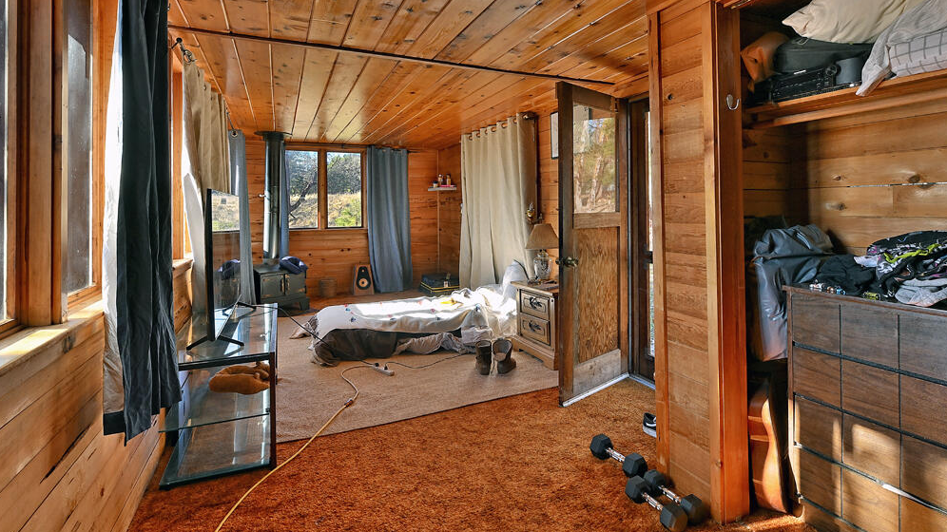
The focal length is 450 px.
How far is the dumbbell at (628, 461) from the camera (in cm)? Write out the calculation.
Endpoints: (591, 439), (645, 472)
True span: about 30.9 cm
Span in the image = sqrt((645 - 591)^2 + (472 - 439)^2) = 63 px
Depth = focal length * true span / span in the image = 450 * 30.9 / 63 = 220.7 cm
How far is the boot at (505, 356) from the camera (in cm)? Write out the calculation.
Endpoints: (500, 338), (506, 373)
True span: about 28.1 cm
Span in the image = sqrt((506 - 500)^2 + (373 - 338)^2) = 36 px
Depth = focal length * true span / span in the image = 450 * 28.1 / 36 = 351.2 cm
